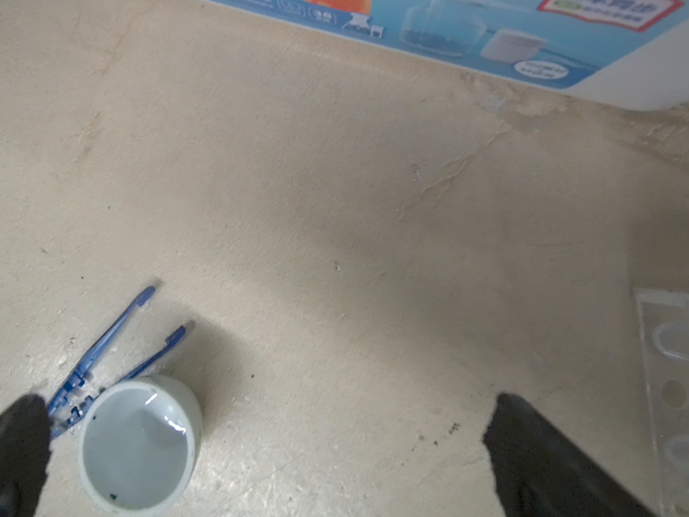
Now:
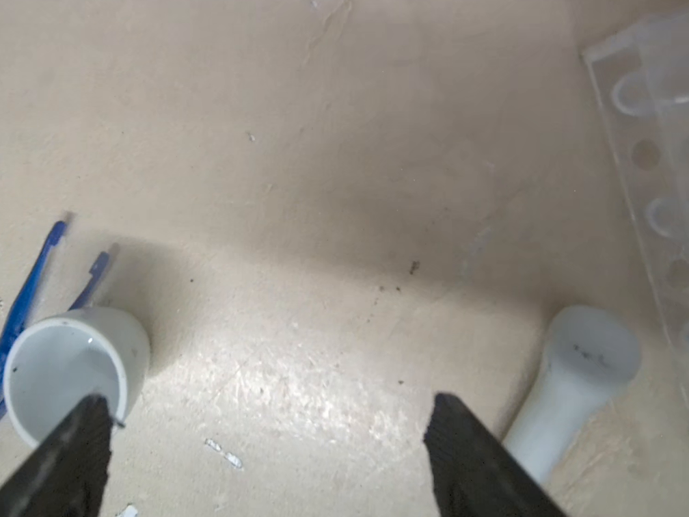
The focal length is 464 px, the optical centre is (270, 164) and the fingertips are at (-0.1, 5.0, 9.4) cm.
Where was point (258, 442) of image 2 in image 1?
out of view
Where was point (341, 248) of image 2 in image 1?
[393, 389]
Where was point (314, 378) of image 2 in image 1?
[341, 502]
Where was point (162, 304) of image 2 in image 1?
[220, 389]
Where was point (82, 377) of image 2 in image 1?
[134, 437]
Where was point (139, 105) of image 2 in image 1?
[246, 207]
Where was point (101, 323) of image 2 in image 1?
[180, 399]
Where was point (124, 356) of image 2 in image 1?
[194, 436]
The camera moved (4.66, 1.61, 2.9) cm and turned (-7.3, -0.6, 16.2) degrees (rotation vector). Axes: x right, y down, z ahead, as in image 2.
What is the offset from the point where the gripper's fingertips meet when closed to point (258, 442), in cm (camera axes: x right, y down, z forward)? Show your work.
In image 1: out of view, so can't triangulate
Depth by eye ~ 18.0 cm
Right of the camera ~ -0.5 cm
Down from the camera ~ 10.1 cm
Offset = (right, down, depth) - fingertips = (-0.5, 10.1, 18.0) - (-0.1, 5.0, 9.4) = (-0.4, 5.1, 8.6) cm
Between the fingers? no
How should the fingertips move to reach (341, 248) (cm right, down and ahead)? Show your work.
In image 1: (393, 389)
Lens distortion: small
Corrected for the turn = (393, 389) rotated by (7.3, 0.6, -16.2) degrees = (440, 280)
Disparity in x = 440 - 341 = 99 px
Pixels from centre = 440 - 270 = 170 px
Depth = (focal length * move right - pixels from centre * move ahead) / disparity = (464 * 4.66 - 170 * 2.9) / 99 = (2162.24 - 493) / 99 = 1669.24 / 99 = 16.9 cm
Right of the camera ~ 2.6 cm
Down from the camera ~ 2.9 cm
Offset = (right, down, depth) - fingertips = (2.6, 2.9, 16.9) - (-0.1, 5.0, 9.4) = (2.7, -2.1, 7.5) cm
Between the fingers? no
